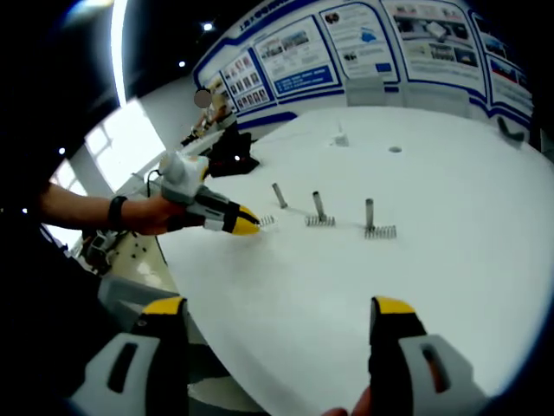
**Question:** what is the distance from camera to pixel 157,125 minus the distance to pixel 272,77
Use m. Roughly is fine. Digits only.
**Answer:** 0.9

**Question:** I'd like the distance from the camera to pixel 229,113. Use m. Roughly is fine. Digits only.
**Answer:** 2.2

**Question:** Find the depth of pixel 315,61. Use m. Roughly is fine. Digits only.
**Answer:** 1.6

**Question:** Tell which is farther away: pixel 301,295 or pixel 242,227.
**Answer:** pixel 242,227

